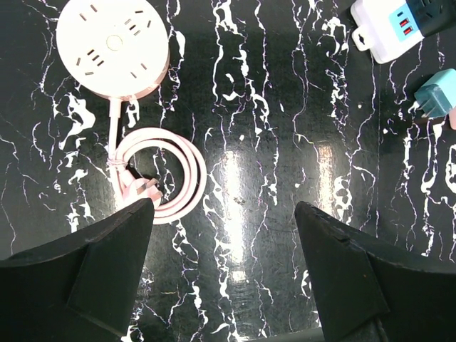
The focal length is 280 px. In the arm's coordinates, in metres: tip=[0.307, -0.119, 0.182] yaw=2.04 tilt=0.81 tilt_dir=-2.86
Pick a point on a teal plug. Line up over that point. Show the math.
Teal plug: at (436, 97)
Going straight down, the gripper lands at: (198, 179)
Error right in the picture ≈ 0.284 m
Error up in the picture ≈ 0.100 m
Picture right, in the arm's axes = (cos(yaw), sin(yaw)) = (cos(2.04), sin(2.04)) = (-0.452, 0.892)
Picture up, in the arm's axes = (-sin(yaw), cos(yaw)) = (-0.892, -0.452)
Move = error right * picture right + error up * picture up = 0.284 * (-0.452, 0.892) + 0.100 * (-0.892, -0.452) = (-0.218, 0.208) m
New position = tip + move = (0.307, -0.119) + (-0.218, 0.208) = (0.089, 0.089) m
Length of the move = sqrt((-0.218)^2 + 0.208^2) = 0.301 m
Lined up before moving (within 0.02 m)? 0.301 >= 0.02, so no
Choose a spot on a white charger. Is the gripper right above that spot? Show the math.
White charger: at (112, 48)
Going straight down, the gripper lands at: (198, 179)
Error right in the picture ≈ -0.084 m
Error up in the picture ≈ 0.127 m
Picture right, in the arm's axes = (cos(yaw), sin(yaw)) = (cos(2.04), sin(2.04)) = (-0.452, 0.892)
Picture up, in the arm's axes = (-sin(yaw), cos(yaw)) = (-0.892, -0.452)
Move = error right * picture right + error up * picture up = -0.084 * (-0.452, 0.892) + 0.127 * (-0.892, -0.452) = (-0.075, -0.132) m
New position = tip + move = (0.307, -0.119) + (-0.075, -0.132) = (0.232, -0.251) m
Length of the move = sqrt((-0.075)^2 + (-0.132)^2) = 0.152 m
Lined up (within 0.02 m)? 0.152 >= 0.02, so no
